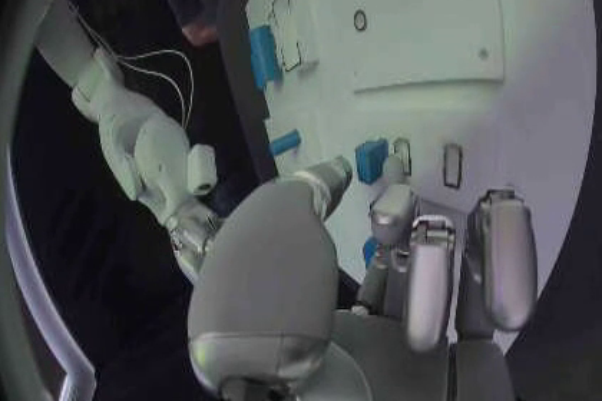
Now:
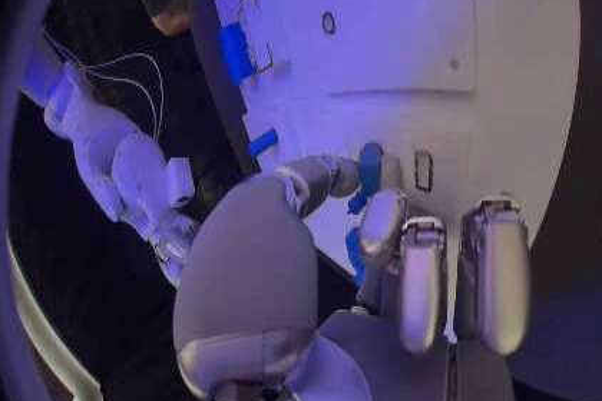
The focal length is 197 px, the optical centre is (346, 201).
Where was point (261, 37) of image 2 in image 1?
[291, 37]
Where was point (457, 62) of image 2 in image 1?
[486, 51]
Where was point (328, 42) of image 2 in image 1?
[359, 39]
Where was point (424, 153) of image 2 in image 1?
[454, 147]
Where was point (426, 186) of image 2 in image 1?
[454, 183]
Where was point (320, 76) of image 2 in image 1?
[348, 73]
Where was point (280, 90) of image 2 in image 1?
[306, 90]
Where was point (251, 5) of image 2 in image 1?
[284, 5]
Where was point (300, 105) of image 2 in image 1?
[325, 104]
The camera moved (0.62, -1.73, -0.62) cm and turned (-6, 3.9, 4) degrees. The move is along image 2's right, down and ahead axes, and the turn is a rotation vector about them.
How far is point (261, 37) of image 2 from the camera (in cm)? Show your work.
Match in image 1: (291, 37)
Lens distortion: too large to triangulate
Estimated depth: about 15.5 cm
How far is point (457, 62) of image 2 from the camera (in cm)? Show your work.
Match in image 1: (486, 51)
Lens distortion: too large to triangulate
Estimated depth: about 7.4 cm
